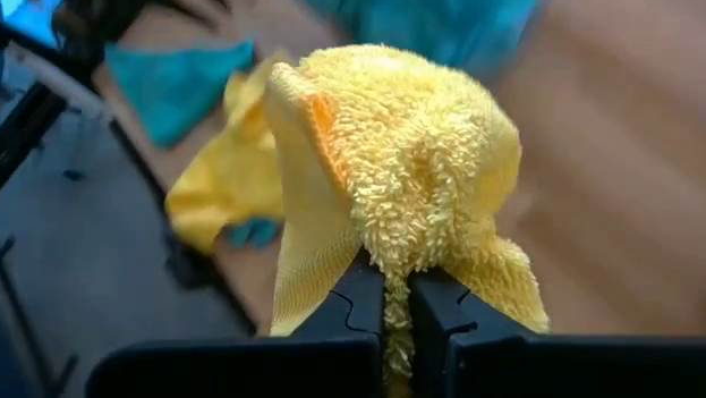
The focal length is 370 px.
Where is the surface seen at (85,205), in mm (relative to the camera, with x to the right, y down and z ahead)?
(-1308, 33, 1805)

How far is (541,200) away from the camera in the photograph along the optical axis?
35.8cm

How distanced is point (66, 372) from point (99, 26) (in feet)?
5.625

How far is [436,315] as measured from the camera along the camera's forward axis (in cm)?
6.5

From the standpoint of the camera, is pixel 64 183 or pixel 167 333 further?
pixel 64 183

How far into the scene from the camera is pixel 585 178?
13.69 inches

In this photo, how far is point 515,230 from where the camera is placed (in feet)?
1.187

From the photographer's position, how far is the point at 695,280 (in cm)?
30.6

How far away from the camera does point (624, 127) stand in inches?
13.50

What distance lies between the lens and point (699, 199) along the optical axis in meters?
0.314

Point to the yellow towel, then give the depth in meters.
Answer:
[400, 250], 0.086 meters

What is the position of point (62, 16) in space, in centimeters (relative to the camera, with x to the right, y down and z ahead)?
(-49.1, -30.9, 62.5)

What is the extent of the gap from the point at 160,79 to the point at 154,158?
118 millimetres

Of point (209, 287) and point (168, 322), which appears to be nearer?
point (209, 287)

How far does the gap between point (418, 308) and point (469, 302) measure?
0.011 m

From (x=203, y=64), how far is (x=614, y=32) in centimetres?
49.8

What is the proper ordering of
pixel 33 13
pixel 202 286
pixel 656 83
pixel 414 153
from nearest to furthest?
pixel 414 153 → pixel 656 83 → pixel 202 286 → pixel 33 13

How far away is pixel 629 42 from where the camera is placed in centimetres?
35.4
